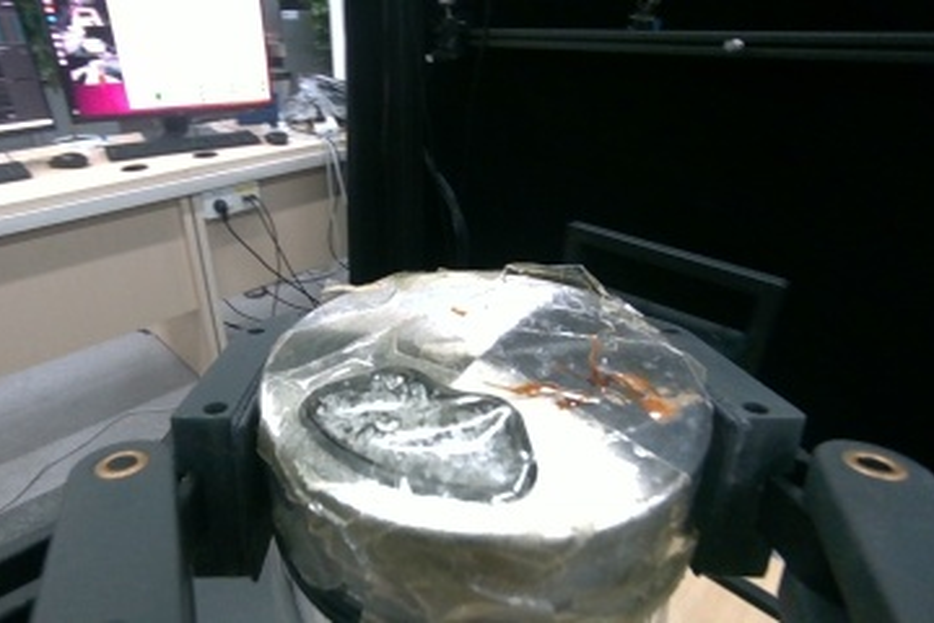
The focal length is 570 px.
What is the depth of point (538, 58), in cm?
118.8
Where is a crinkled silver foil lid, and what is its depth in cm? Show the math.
Location: (489, 408)
Edge pixels: (260, 445), (706, 445)
Apparent size = 706 - 260 = 446 px
Actual size: about 5.7 cm
Distance = focal length * actual size / apparent size = 570 * 5.7 / 446 = 7.3 cm
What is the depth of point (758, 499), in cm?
7.6
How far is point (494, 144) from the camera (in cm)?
132.5
